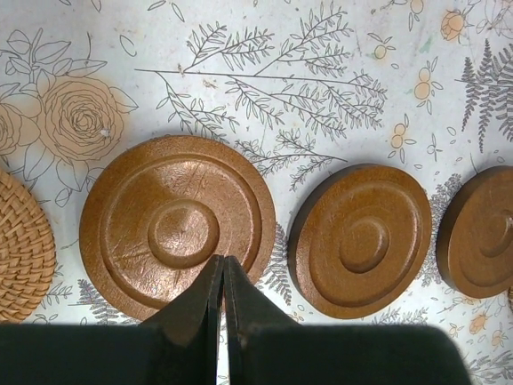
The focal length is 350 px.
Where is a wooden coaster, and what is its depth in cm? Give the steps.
Pixel: (359, 235)
Opposite edges: (303, 295), (417, 182)
Apparent span = √((417 − 303)² + (295 − 182)²) = 161 px
Real span ≈ 10.7 cm
Distance = focal length × real span / apparent span = 350 × 10.7 / 161 = 23.3 cm
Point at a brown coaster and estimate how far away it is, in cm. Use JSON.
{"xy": [474, 248], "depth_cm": 27.0}
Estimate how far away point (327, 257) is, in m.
0.227
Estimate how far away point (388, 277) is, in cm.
24.8
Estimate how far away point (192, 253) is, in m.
0.200
